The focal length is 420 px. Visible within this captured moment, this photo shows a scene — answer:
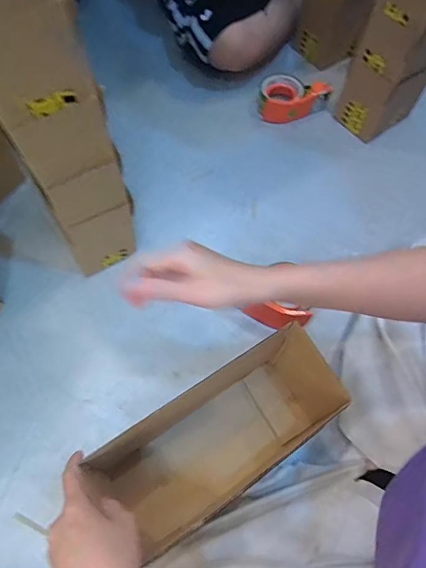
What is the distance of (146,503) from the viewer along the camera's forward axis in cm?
50.1

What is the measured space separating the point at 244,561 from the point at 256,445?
0.400 feet

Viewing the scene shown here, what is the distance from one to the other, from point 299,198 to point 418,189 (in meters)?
0.261

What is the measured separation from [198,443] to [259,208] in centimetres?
46.1

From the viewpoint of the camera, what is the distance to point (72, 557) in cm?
32.9

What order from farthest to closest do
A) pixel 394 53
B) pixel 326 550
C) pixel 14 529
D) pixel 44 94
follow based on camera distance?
1. pixel 394 53
2. pixel 14 529
3. pixel 326 550
4. pixel 44 94

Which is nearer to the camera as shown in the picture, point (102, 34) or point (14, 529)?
point (14, 529)

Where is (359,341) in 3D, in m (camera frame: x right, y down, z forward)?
(0.219, 0.085, 0.642)

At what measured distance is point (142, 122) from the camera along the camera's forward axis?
88.1 cm

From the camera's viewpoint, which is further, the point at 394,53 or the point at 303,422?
the point at 394,53

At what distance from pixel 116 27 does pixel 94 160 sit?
63.5 centimetres

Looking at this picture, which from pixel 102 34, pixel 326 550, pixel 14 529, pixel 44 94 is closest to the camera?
pixel 44 94

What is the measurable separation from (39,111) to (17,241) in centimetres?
38.7

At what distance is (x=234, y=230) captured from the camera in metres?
0.807

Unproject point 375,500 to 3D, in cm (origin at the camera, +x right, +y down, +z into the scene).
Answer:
(19.8, 26.4, 53.4)

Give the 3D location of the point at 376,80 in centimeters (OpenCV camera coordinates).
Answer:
(31.4, -39.1, 79.8)

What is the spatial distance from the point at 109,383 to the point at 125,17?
0.878 metres

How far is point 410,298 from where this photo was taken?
0.395 metres

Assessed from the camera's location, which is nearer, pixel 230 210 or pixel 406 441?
pixel 406 441

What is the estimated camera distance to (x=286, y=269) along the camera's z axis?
1.318ft

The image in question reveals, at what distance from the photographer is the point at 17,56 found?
375 mm

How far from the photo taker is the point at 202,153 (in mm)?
881

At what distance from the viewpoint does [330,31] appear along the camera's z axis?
3.043 ft
